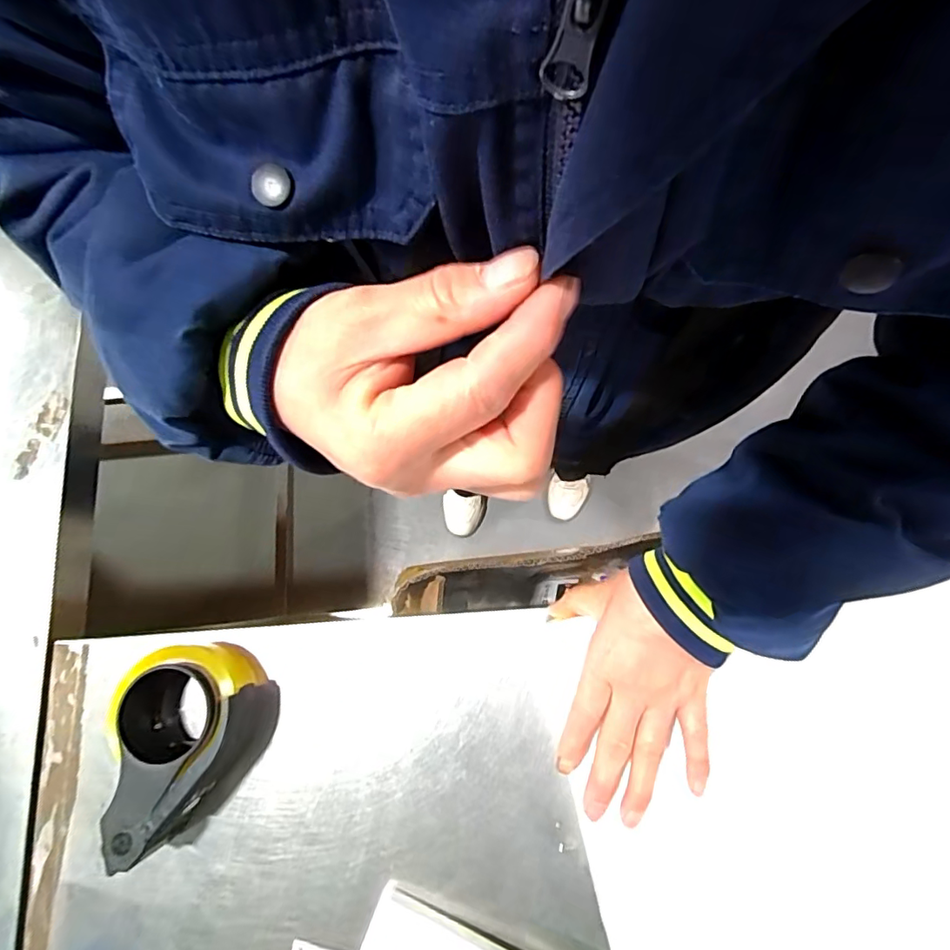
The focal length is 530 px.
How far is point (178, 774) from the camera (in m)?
0.425
